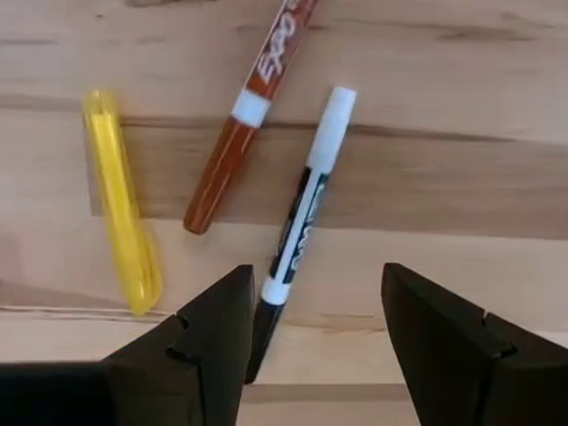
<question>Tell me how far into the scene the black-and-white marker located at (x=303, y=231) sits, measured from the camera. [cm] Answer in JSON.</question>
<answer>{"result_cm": 15.3}</answer>
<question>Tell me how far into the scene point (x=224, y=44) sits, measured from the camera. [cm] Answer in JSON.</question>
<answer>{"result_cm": 12.9}</answer>
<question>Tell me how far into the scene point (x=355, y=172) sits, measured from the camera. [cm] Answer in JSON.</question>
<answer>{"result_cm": 15.2}</answer>
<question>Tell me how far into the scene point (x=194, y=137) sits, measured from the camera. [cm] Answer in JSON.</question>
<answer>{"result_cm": 14.1}</answer>
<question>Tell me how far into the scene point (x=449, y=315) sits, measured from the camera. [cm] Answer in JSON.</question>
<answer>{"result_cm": 7.3}</answer>
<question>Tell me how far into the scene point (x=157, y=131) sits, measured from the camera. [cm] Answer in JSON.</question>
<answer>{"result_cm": 13.8}</answer>
